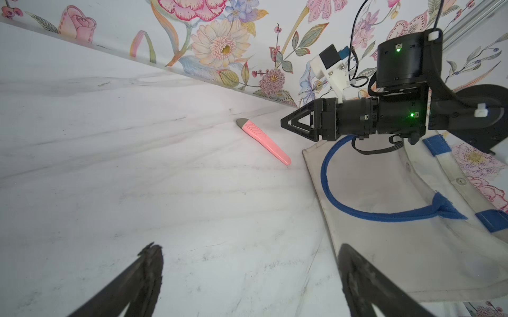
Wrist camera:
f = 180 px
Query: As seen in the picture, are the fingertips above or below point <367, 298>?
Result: Above.
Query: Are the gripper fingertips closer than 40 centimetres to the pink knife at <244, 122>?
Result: Yep.
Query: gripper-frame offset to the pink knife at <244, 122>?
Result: 1.7 centimetres left; 3.4 centimetres down; 33.1 centimetres forward.
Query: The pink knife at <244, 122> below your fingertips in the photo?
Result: Nope.
